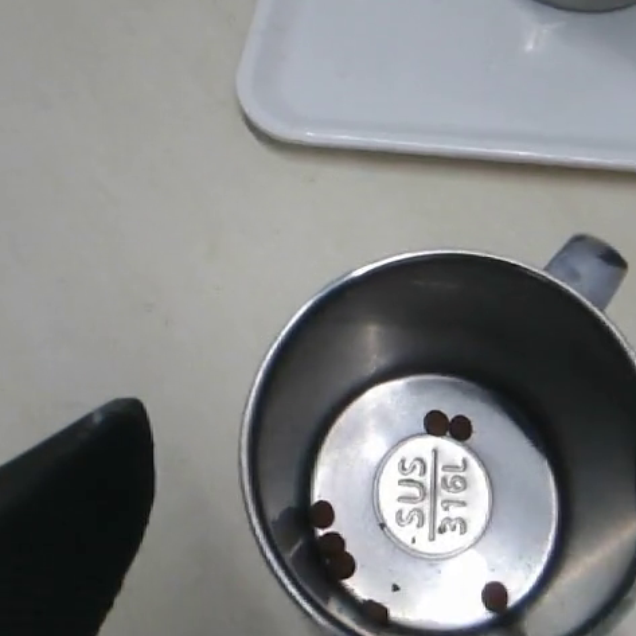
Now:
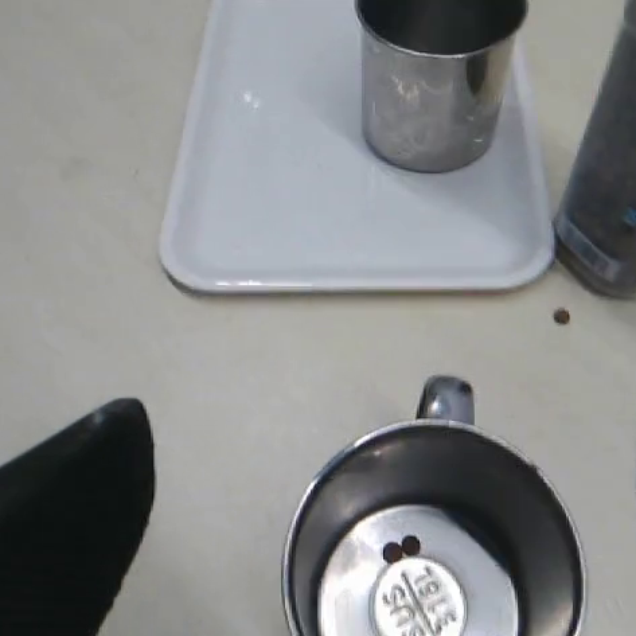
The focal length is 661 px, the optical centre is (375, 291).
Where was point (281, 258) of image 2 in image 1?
[383, 110]
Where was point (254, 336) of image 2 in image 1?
[342, 203]
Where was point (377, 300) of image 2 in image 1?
[499, 173]
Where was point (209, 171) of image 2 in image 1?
out of view
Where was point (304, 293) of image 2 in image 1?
[408, 156]
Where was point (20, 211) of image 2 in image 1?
[84, 28]
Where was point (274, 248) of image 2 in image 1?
[376, 95]
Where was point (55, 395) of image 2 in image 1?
[107, 248]
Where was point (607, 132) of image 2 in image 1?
out of view
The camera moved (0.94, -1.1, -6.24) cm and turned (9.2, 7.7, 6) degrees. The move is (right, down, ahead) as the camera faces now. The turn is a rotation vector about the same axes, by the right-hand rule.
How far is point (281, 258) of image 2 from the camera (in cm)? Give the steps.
Same point in image 1: (383, 110)
Lens distortion: small
Without the rotation = (383, 110) rotated by (-9.2, -7.7, -6) degrees = (282, 224)
Shift in y = 224 - 258 = -34 px
Pixels from centre = 224 - 291 = -67 px
Depth = (focal length * move down - pixels from centre * move ahead) / shift = (661 * (-1.1) - (-67) * (-6.24)) / (-34) = (-727.1 - 418.08) / (-34) = -1145.18 / (-34) = 33.7 cm
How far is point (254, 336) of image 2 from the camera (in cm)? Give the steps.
Same point in image 1: (342, 203)
Lens distortion: small
Without the rotation = (342, 203) rotated by (-9.2, -7.7, -6) degrees = (249, 318)
Shift in y = 318 - 336 = -18 px
Pixels from centre = 318 - 291 = 27 px
Depth = (focal length * move down - pixels from centre * move ahead) / shift = (661 * (-1.1) - 27 * (-6.24)) / (-18) = (-727.1 - (-168.48)) / (-18) = -558.62 / (-18) = 31.0 cm
